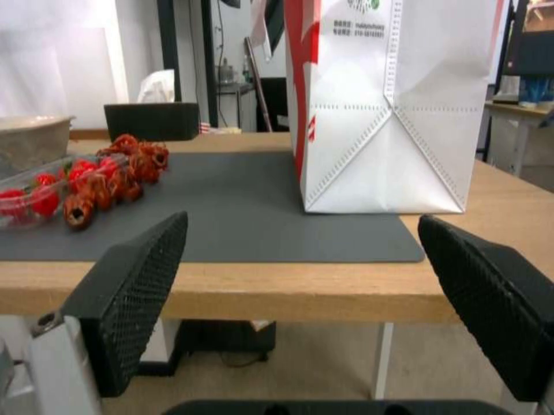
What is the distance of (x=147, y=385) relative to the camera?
3.592ft

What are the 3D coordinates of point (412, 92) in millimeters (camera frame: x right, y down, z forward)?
(150, -97, 311)

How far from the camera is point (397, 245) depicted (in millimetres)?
280

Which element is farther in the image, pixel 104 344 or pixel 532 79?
pixel 532 79

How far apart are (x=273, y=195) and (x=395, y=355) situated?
3.487 ft

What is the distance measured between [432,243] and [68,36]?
3.259 ft

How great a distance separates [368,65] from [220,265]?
22.2cm

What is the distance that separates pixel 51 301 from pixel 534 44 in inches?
61.05

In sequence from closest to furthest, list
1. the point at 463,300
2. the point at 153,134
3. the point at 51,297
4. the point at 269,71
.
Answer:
the point at 463,300 → the point at 51,297 → the point at 153,134 → the point at 269,71

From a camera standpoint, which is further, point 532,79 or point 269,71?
point 269,71

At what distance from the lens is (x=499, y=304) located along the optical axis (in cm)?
7.9

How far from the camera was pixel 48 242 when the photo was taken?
0.998 ft

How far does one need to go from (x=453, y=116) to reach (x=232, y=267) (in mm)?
271

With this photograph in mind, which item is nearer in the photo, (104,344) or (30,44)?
(104,344)

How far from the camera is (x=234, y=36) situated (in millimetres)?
2671

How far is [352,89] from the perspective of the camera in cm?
30.8

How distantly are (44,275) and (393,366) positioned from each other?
1222mm

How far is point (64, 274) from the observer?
25.4cm

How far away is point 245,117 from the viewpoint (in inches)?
88.58

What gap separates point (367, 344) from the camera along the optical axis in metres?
1.272

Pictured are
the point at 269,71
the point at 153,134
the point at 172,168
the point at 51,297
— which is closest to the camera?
the point at 51,297

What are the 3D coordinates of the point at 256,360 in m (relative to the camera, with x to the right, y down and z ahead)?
(-0.091, 0.486, 1.191)

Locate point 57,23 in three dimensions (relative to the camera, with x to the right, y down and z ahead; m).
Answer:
(-0.642, -0.403, 0.812)
